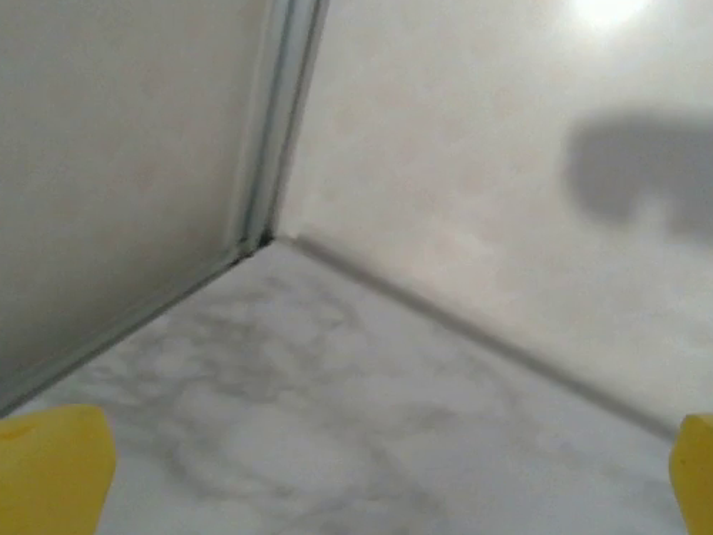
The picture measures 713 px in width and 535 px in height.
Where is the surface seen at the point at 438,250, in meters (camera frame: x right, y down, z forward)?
(0.076, -0.016, 0.514)

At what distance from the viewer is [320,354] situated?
42.9 centimetres

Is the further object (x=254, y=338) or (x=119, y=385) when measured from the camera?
(x=254, y=338)

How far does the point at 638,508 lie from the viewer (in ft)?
1.252

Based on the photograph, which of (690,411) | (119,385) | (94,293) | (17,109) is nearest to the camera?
(17,109)

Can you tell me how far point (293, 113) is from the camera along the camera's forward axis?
0.515 meters

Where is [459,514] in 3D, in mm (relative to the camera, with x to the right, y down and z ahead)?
(65, 153, 343)

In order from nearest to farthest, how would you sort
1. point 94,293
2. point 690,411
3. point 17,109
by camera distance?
point 17,109
point 94,293
point 690,411

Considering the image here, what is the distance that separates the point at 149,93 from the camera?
0.378 meters

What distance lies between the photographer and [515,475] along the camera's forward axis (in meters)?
0.379

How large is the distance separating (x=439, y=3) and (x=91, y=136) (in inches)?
10.62

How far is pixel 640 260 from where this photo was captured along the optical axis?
433 mm

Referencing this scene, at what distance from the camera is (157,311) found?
430mm

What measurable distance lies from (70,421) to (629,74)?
0.414 m

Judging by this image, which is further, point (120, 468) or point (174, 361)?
point (174, 361)

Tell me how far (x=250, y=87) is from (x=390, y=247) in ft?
0.627

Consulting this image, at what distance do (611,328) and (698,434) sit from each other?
419 mm

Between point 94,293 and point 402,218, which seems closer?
point 94,293

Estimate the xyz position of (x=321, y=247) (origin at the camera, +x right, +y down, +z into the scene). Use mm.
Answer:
(-35, -20, 573)

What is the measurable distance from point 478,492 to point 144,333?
0.252 m

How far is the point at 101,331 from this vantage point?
1.307 feet

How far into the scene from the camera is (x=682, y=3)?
35.4 centimetres

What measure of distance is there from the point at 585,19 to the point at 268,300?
0.321m
